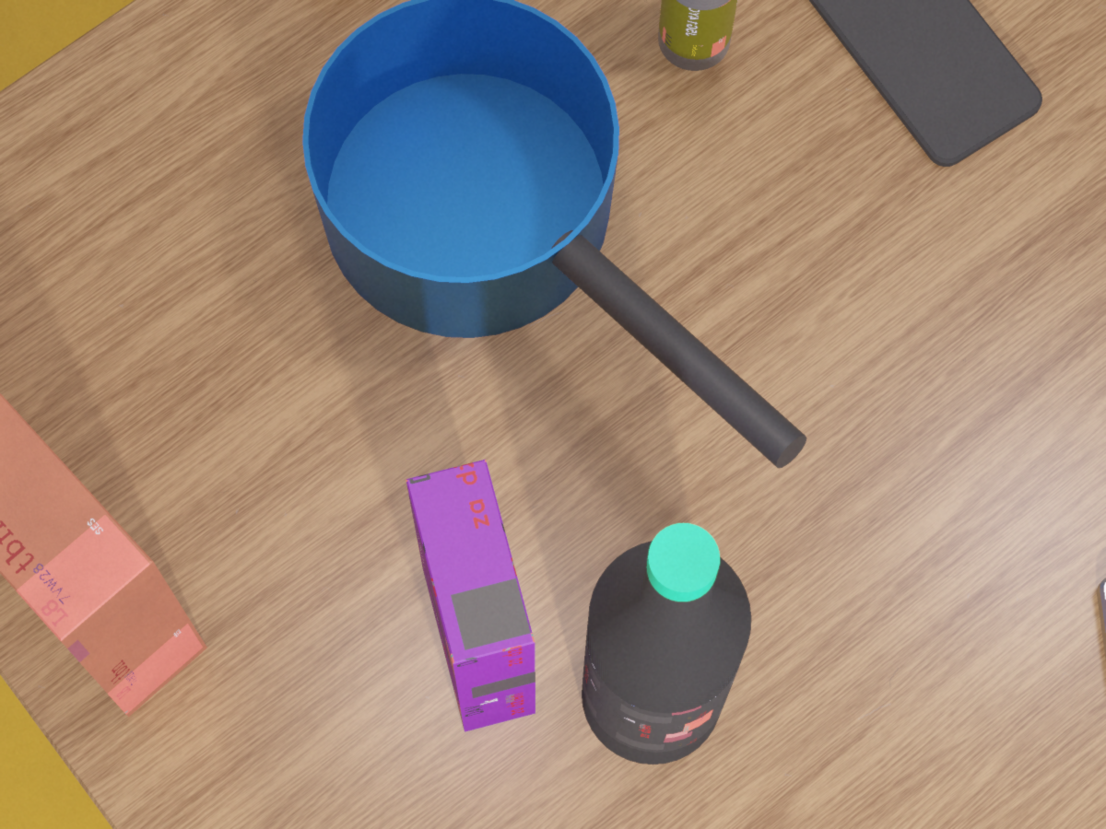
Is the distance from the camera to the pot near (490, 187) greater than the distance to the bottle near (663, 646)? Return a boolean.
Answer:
True
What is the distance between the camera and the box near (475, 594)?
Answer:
3.7 feet
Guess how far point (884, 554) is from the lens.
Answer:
4.3 feet
